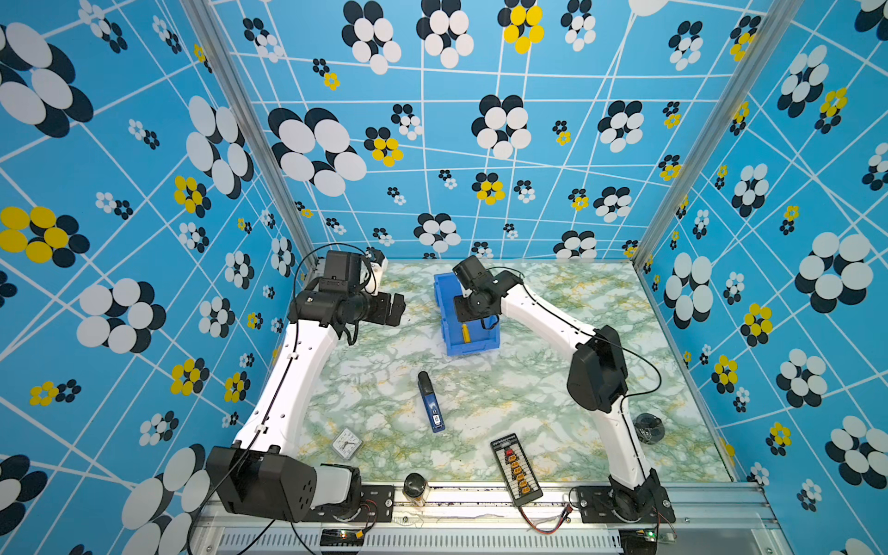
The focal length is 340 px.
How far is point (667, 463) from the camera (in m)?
0.80
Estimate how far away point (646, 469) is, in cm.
64.1
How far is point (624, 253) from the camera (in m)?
1.24
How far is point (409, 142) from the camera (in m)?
0.93
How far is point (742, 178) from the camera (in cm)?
81.8
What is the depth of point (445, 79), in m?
0.82
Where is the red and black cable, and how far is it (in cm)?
(569, 509), 73.8 cm
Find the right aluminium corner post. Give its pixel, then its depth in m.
(782, 14), 0.687 m
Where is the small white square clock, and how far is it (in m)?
(346, 443), 0.815 m
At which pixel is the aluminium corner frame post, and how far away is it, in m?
(200, 12), 0.690 m
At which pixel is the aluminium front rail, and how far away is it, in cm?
(533, 518), 73.5 cm
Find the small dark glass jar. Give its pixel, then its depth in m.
(415, 486), 0.678 m
